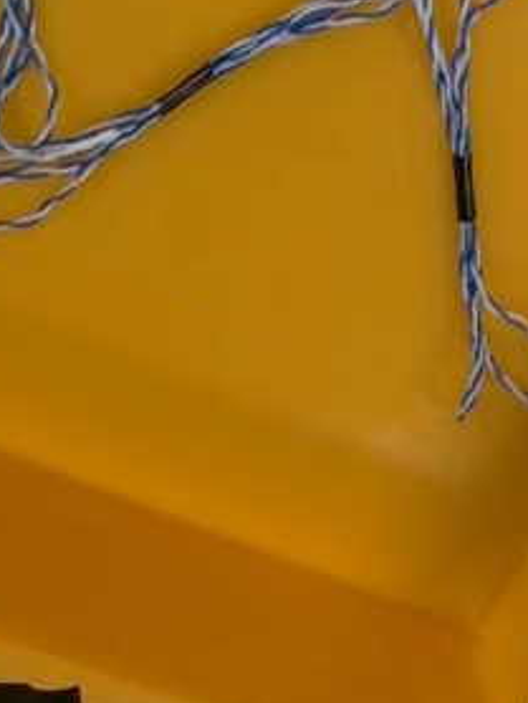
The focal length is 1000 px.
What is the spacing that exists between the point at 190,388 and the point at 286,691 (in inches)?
3.59

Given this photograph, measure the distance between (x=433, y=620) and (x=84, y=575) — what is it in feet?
0.397

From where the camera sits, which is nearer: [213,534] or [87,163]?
[87,163]

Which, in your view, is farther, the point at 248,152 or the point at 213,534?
the point at 213,534

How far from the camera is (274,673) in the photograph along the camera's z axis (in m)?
0.301

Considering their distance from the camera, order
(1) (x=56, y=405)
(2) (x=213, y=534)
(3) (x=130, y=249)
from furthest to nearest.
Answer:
(2) (x=213, y=534)
(1) (x=56, y=405)
(3) (x=130, y=249)

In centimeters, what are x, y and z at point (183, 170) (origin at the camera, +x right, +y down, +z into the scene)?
(-2.2, -5.0, 27.4)

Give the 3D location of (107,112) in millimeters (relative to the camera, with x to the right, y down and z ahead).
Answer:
(-42, -65, 266)

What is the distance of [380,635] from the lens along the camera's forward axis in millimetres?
331

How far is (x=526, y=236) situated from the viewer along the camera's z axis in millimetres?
282

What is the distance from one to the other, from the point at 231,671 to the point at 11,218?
0.467ft

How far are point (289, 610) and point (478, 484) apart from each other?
0.072 m

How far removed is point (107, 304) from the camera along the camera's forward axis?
29.4cm

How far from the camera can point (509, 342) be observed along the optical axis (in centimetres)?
29.9

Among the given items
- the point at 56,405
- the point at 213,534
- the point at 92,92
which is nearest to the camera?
the point at 92,92

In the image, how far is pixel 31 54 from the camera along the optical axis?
10.17 inches

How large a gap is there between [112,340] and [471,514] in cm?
12.9

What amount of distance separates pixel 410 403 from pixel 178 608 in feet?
0.301

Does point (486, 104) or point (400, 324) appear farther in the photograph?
point (400, 324)

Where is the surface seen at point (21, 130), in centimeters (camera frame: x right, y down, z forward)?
(-6.6, -6.0, 26.8)

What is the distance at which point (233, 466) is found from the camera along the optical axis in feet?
1.054

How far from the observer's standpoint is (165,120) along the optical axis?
0.267 meters

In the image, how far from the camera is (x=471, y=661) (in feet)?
1.112
